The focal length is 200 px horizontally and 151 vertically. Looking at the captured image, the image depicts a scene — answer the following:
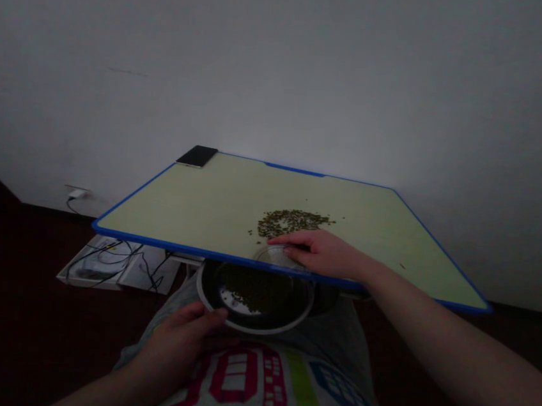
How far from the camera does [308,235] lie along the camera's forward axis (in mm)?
285

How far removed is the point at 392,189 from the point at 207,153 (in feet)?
1.82

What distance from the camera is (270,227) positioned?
37.9 cm

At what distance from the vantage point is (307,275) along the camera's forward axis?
315mm

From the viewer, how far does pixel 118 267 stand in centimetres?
77.9

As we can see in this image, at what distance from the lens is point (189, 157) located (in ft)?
1.73

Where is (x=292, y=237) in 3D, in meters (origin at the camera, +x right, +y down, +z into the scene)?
(0.030, 0.065, 0.294)

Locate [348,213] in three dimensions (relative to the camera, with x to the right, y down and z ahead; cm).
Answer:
(17.5, 3.4, 48.9)

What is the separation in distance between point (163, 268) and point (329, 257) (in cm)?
64.5

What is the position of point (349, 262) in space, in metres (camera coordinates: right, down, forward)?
(0.095, 0.097, 0.261)

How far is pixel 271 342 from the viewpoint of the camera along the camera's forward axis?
10.81 inches

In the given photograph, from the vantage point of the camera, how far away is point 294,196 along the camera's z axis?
500mm

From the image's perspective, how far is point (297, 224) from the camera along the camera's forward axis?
0.41m

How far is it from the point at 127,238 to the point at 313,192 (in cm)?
41.7

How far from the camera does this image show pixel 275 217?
40.7 centimetres

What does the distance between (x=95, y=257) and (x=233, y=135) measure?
88.3 cm

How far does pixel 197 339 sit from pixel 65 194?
3.514 ft
